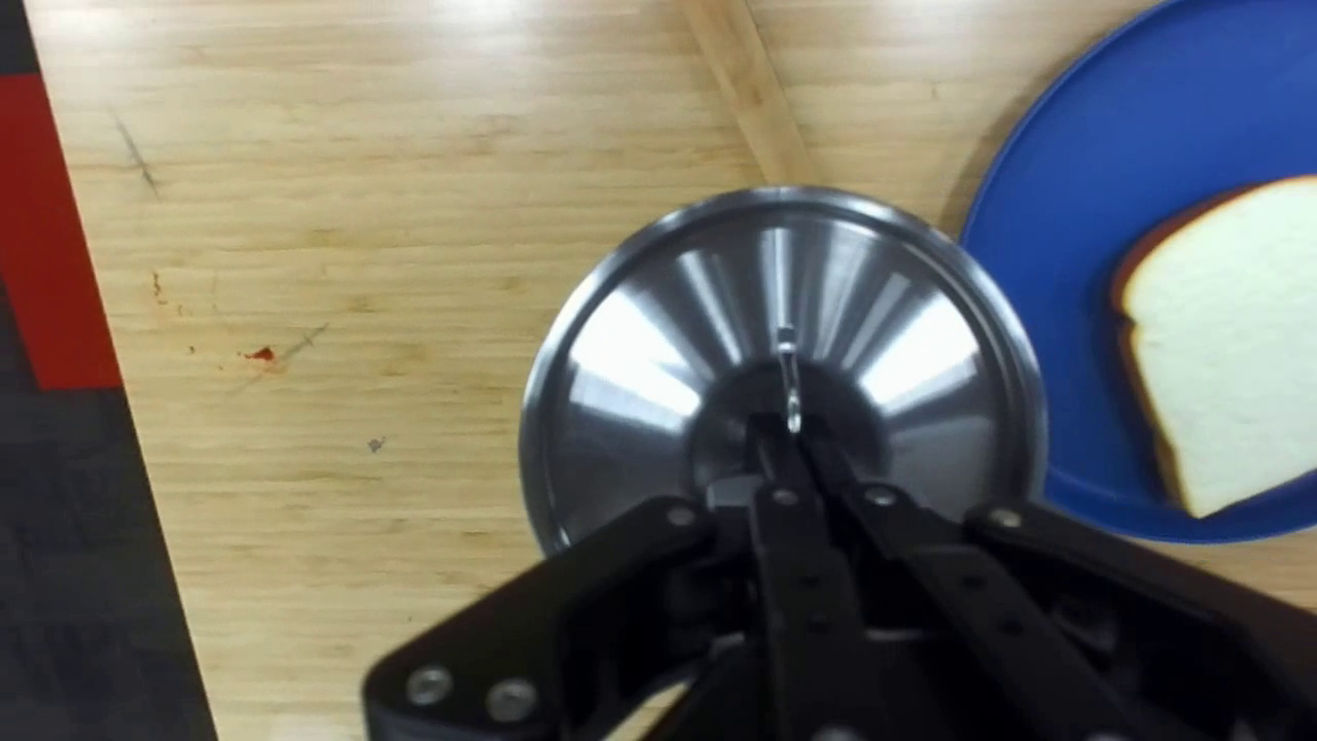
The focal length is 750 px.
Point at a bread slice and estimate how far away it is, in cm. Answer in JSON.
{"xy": [1214, 291], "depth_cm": 31.3}
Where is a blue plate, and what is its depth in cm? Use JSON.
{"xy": [1173, 121], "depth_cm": 31.2}
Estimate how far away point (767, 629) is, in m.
0.089
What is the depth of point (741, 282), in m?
0.176
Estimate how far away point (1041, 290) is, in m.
0.337
